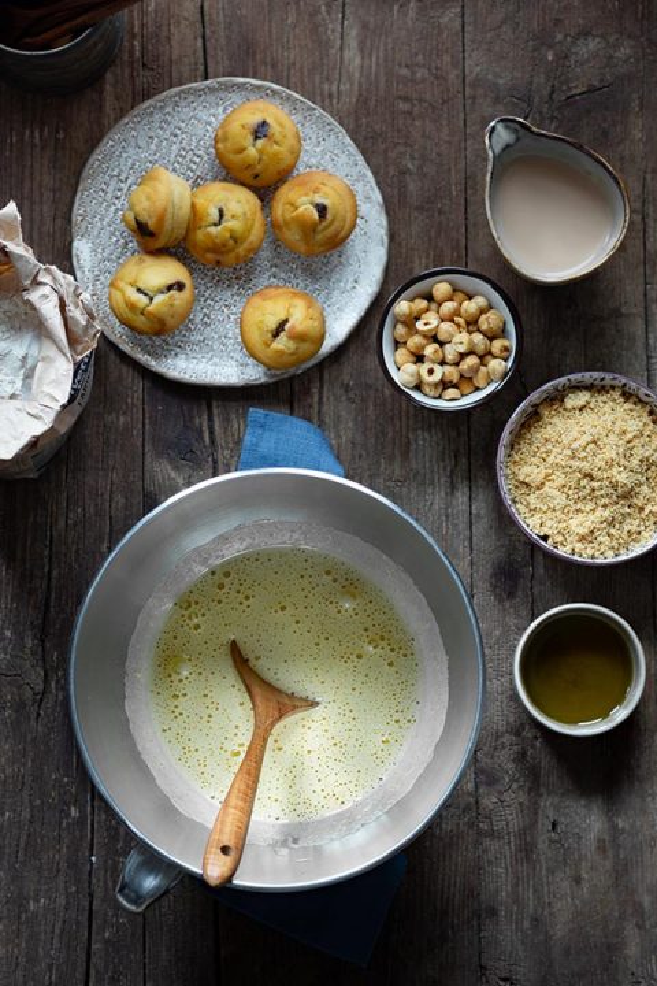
### Does the surface at (496, 704) sit beyond the 20 inches mark from the camera? Reply YES or NO.
YES

### how far apart the wooden spoon at (247, 773) and the ceramic speckled plate at (222, 289)
(in inches) Number only.
12.4

### Compute the norm of the vector from the blue linen napkin at (374, 889) to the large metal mixing bowl at (119, 626). (in inches) Number only.
9.1

